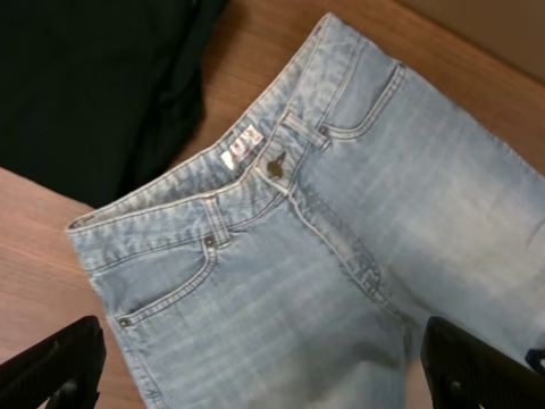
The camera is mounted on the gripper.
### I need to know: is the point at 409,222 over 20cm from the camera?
Yes.

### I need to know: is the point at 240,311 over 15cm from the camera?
Yes.

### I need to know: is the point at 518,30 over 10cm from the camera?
Yes.

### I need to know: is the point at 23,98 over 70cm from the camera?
No.

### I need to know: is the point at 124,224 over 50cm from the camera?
No.

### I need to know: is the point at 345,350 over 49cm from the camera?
No.

